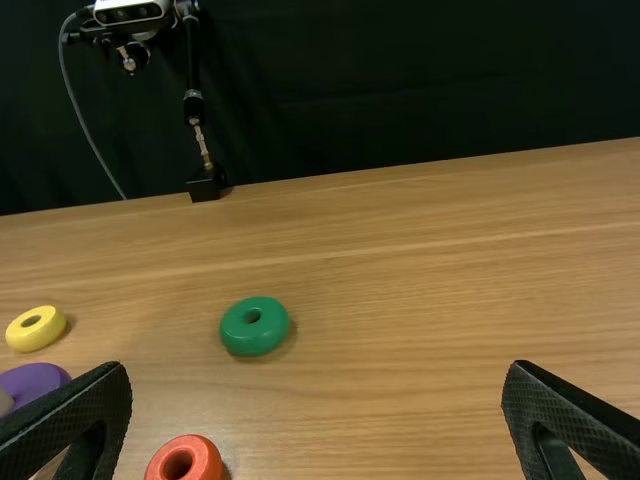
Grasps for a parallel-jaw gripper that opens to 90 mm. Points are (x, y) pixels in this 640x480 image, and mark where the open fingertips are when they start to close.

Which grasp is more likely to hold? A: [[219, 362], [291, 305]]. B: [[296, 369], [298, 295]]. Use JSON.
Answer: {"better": "A", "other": "slips"}

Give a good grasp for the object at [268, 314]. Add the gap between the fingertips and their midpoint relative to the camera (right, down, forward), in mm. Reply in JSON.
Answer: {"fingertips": [[210, 347], [300, 315]], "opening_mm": 79, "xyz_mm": [-48, 76, 329]}

